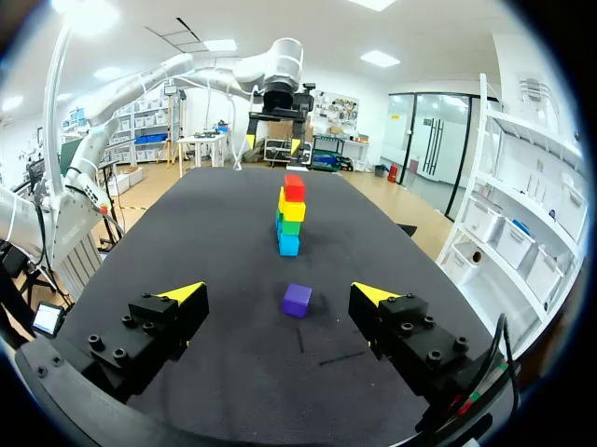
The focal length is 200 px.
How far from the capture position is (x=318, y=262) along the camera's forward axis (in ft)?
1.077

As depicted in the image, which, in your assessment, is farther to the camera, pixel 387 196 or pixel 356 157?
pixel 356 157

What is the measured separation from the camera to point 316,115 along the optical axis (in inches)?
166.12

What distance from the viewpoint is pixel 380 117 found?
423.7 centimetres

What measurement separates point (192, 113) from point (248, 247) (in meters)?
4.737

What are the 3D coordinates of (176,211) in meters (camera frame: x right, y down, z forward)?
(-0.270, -0.013, 0.435)

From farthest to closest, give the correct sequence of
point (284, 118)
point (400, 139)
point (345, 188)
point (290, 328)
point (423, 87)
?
point (400, 139) > point (423, 87) > point (345, 188) > point (284, 118) > point (290, 328)

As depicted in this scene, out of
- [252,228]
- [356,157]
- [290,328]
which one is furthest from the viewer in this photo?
[356,157]

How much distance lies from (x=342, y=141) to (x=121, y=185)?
4.619 m

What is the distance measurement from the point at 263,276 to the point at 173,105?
15.444 ft

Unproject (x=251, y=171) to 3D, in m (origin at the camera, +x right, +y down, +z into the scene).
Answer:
(-0.142, -0.186, 0.784)

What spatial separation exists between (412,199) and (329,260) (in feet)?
12.473

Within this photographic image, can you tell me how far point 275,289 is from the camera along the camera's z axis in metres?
0.265

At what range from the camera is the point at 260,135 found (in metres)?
4.136

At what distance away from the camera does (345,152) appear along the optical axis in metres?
4.661

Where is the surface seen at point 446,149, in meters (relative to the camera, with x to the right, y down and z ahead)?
(3.073, -1.303, 2.685)

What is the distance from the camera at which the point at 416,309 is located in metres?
0.065

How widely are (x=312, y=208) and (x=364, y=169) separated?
4769mm

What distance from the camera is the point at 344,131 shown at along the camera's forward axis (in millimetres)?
4425

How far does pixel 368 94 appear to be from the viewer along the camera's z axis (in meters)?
3.949

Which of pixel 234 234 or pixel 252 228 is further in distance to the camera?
pixel 252 228

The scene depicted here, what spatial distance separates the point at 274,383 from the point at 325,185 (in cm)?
66.8

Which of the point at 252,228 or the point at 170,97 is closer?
the point at 252,228
